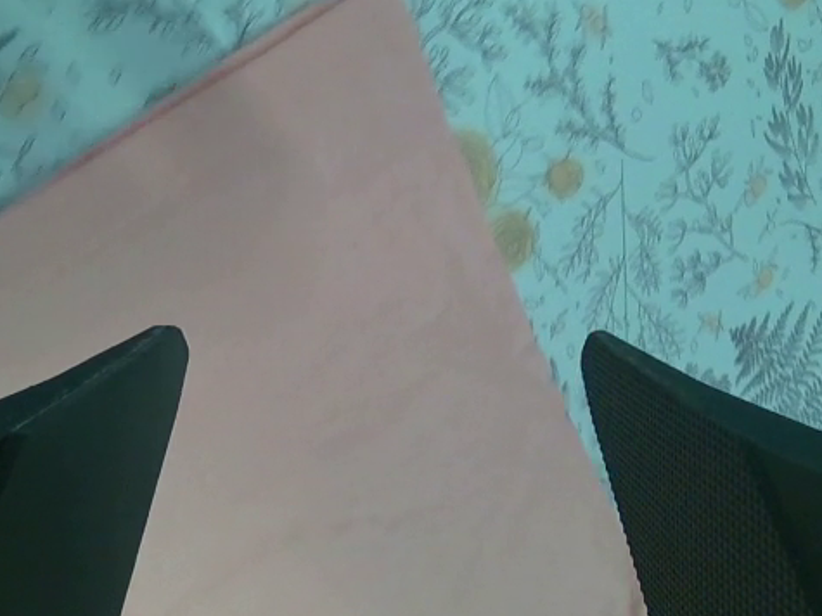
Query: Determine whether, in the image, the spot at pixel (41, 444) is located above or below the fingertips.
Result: below
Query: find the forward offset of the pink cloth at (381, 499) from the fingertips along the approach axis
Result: 34 millimetres
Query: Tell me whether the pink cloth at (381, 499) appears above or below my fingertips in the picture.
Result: below
